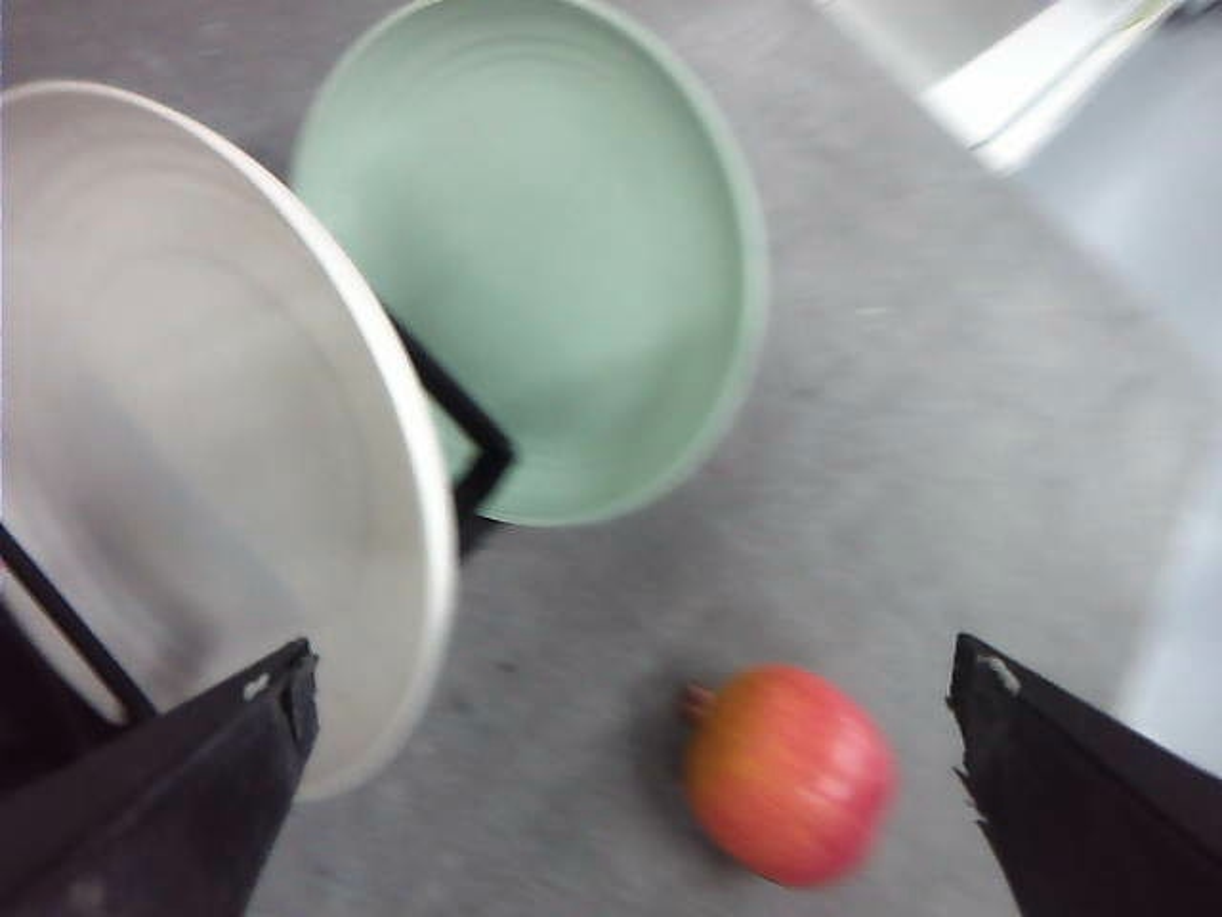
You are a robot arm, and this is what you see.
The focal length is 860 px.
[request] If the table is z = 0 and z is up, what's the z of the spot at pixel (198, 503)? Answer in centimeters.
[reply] 7.1 centimeters
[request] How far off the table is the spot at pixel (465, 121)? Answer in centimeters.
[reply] 11.4 centimeters
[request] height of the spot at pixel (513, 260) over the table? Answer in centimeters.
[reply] 8.8 centimeters
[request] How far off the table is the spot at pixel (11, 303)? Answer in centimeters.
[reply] 8.1 centimeters
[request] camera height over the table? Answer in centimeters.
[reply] 35.8 centimeters
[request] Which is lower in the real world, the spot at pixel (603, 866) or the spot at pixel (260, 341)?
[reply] The spot at pixel (603, 866)
